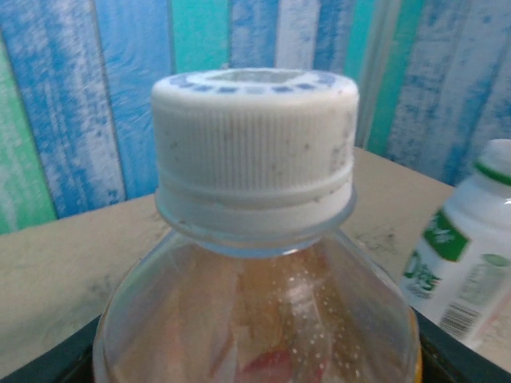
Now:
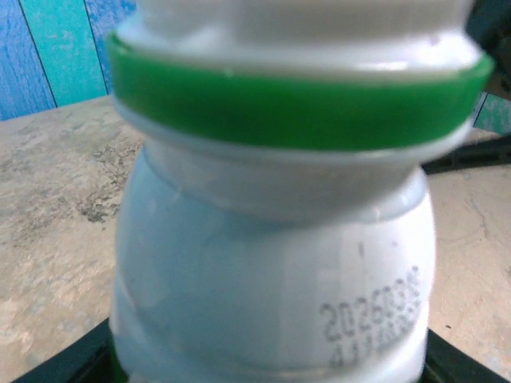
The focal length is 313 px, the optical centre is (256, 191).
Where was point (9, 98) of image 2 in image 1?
[145, 175]
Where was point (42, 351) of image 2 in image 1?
out of view
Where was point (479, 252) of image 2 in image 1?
out of view
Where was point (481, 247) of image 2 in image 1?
out of view
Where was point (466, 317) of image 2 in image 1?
out of view
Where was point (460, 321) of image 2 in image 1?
out of view
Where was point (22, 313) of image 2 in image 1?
out of view
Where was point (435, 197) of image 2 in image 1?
out of view
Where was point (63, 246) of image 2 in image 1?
out of view
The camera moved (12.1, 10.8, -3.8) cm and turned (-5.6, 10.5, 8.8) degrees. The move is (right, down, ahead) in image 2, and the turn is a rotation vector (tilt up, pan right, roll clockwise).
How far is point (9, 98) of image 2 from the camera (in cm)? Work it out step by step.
In image 1: (145, 175)
Lens distortion: small
Without the rotation = (145, 175) rotated by (5.6, -10.5, -8.8) degrees = (70, 165)
Parallax in y = 165 - 98 = 67 px
Pixels from centre = 165 - 191 = -26 px
Depth = (focal length * move down - pixels from centre * move ahead) / parallax = (313 * 10.8 - (-26) * (-3.8)) / 67 = (3380.4 - 98.8) / 67 = 3281.6 / 67 = 49.0 cm
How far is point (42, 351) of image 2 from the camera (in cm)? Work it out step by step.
In image 1: out of view, so can't triangulate
Depth by eye ~ 19.0 cm
